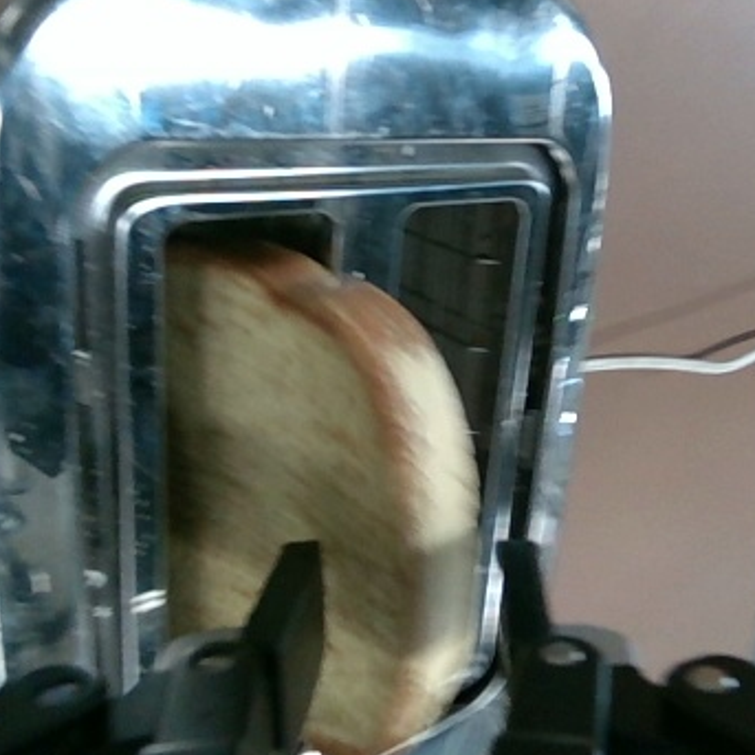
Distance from the claw tips to the bread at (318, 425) is estimated at 3.6 cm.
